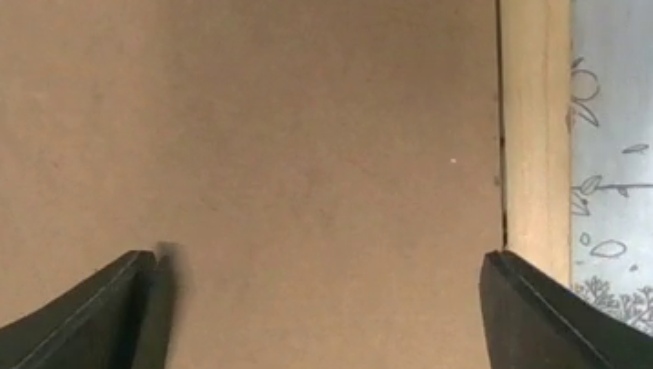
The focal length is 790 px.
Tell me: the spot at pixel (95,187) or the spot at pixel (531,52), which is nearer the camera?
the spot at pixel (531,52)
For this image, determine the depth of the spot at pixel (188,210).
221 mm
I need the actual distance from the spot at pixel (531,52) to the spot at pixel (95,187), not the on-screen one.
127 mm
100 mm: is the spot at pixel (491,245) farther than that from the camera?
yes
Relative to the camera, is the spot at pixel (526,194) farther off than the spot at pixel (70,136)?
no
